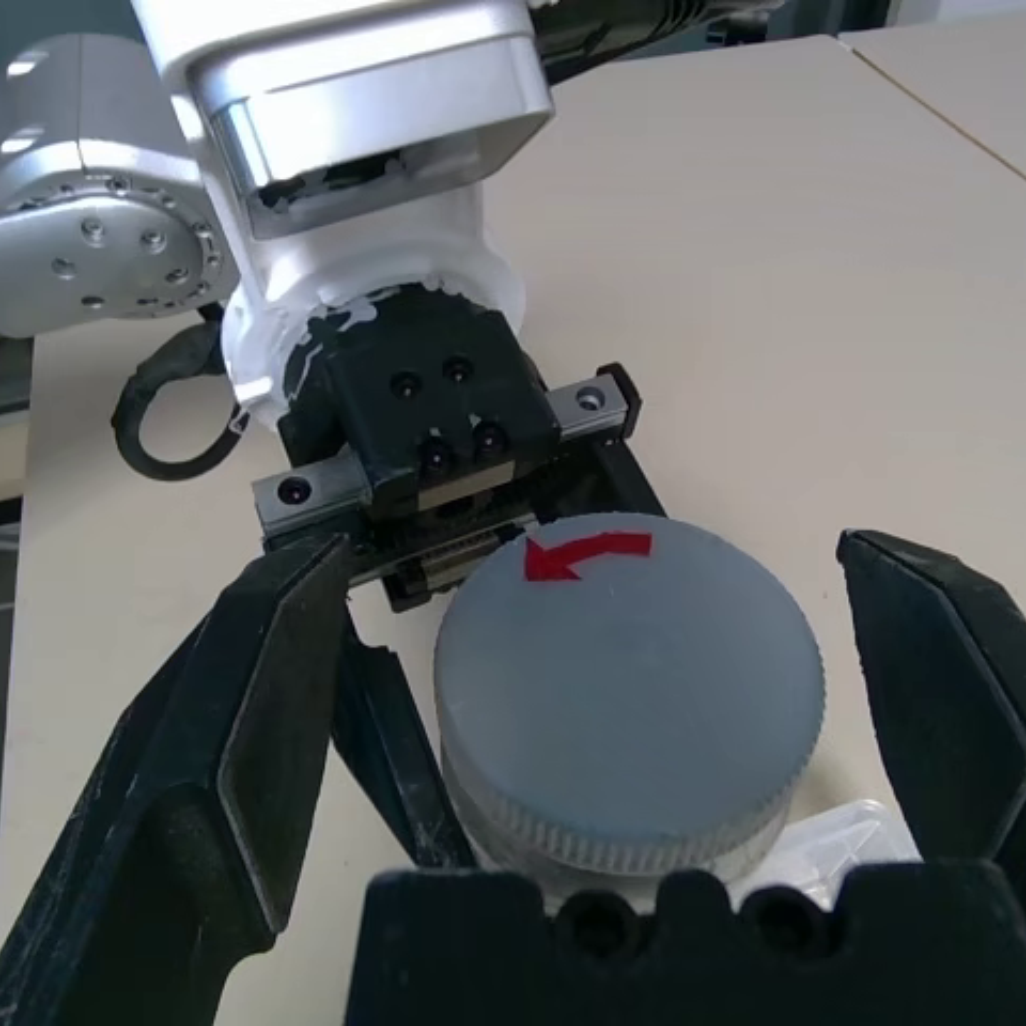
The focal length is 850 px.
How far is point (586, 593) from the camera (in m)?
0.124
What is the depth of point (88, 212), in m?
0.199
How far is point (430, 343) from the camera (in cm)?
15.9
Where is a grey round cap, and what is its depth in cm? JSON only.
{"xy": [633, 706], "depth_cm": 11.2}
